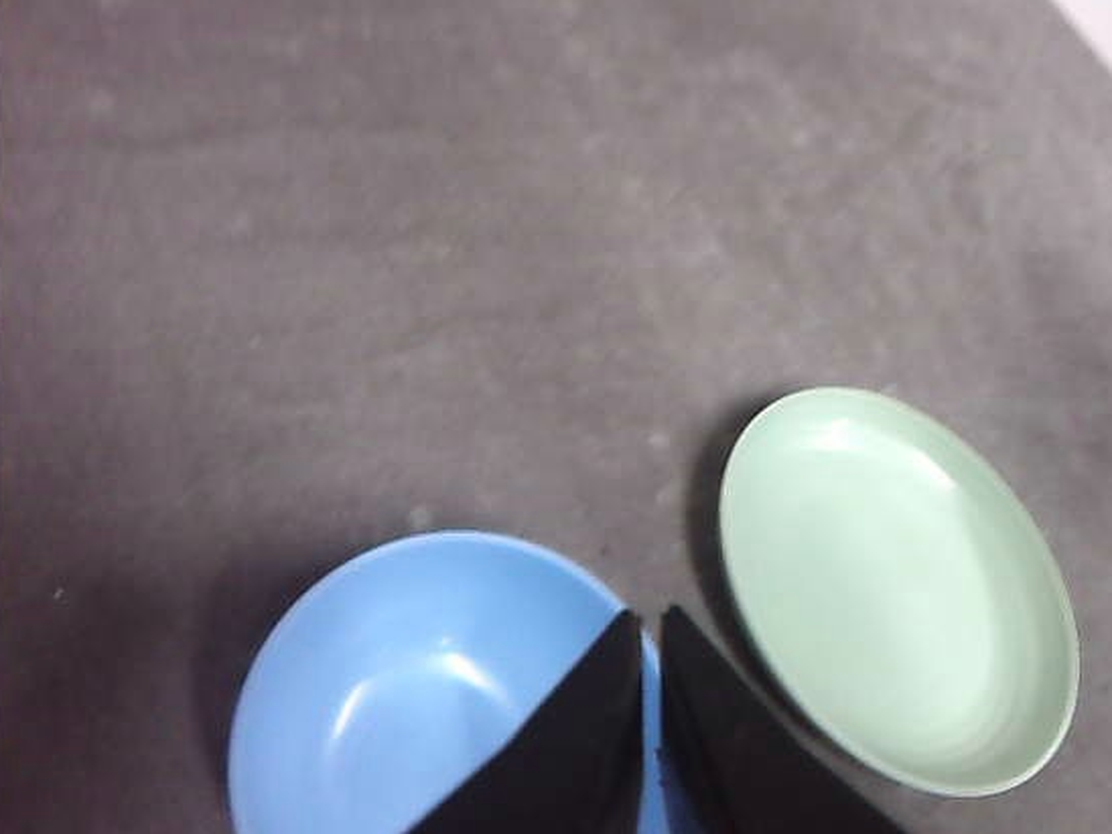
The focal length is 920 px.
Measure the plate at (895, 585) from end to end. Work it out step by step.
Real span ≈ 19.8 cm
Endpoints: (738, 434), (1057, 752)
Apparent span = sqrt((1057 - 738)^2 + (752 - 434)^2) = 450 px
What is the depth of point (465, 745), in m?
0.326
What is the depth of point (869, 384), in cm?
53.5
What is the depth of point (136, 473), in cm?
32.6
